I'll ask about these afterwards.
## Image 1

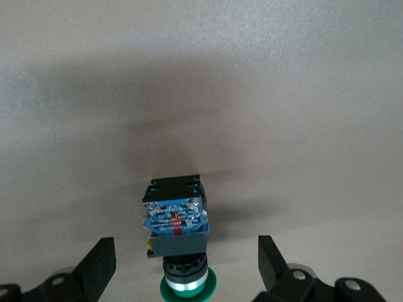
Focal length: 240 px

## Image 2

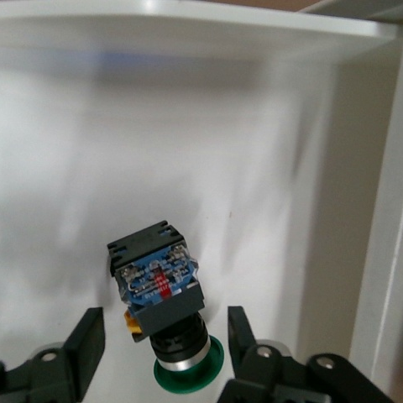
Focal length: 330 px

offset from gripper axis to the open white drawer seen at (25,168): 6.0 centimetres left, 7.7 centimetres up
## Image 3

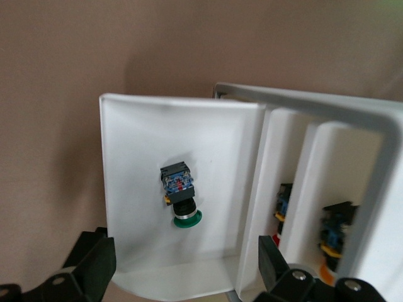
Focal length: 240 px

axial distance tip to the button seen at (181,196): 14.4 centimetres
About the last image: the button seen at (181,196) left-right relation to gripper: Left
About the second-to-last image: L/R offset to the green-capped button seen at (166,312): 0.1 centimetres right
